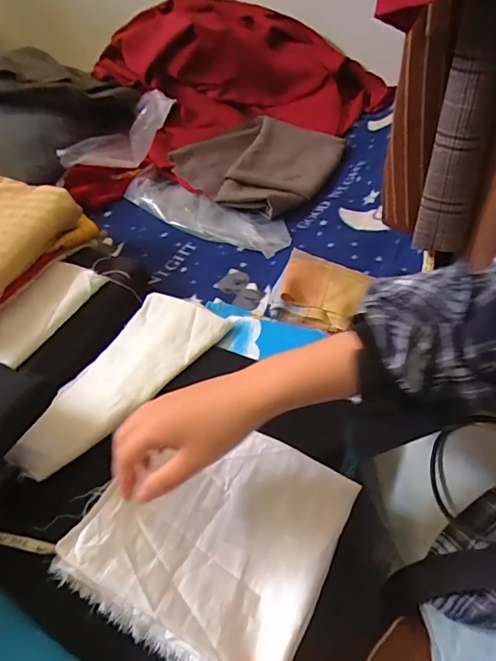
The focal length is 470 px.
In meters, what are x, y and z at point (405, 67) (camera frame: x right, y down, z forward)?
(0.173, -0.290, 0.520)

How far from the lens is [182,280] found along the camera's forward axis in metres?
0.73

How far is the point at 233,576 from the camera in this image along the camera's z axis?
1.254ft

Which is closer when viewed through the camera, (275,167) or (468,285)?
(468,285)

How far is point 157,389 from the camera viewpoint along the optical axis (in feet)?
1.73

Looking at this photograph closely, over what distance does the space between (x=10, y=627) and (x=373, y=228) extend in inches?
27.19

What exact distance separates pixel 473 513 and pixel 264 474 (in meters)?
0.18

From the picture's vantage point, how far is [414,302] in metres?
0.32

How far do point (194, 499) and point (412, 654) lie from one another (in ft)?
0.77

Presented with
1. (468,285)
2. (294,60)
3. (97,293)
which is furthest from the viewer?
(294,60)

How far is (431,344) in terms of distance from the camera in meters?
0.31

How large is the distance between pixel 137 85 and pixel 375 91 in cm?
53.8

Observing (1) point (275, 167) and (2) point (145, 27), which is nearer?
(1) point (275, 167)

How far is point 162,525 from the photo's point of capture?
0.40 meters

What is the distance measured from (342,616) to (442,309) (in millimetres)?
446

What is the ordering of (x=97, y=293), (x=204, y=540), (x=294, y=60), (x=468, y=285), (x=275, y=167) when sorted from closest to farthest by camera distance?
(x=468, y=285)
(x=204, y=540)
(x=97, y=293)
(x=275, y=167)
(x=294, y=60)

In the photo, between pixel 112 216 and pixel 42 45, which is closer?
pixel 112 216

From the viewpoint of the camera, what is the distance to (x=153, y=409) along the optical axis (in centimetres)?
36.1

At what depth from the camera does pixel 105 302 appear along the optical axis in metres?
0.63

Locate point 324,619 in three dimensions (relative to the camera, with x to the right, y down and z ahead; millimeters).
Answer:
(93, 350, 573)

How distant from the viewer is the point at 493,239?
2.056ft

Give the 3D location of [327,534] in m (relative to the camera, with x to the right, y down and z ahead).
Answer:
(0.068, 0.175, 0.406)

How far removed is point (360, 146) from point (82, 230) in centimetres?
58.3
